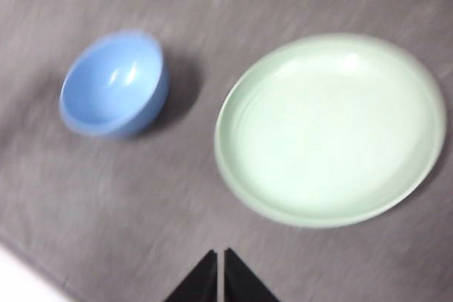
Which half, bottom or top, does the green plate located at column 330, row 129 occupy after the frame is given a three-quarter turn clockwise?
top

Which way, left or right, should you tell someone standing in front of the camera and facing it to turn so the blue bowl located at column 113, row 94 is straight ahead?
right

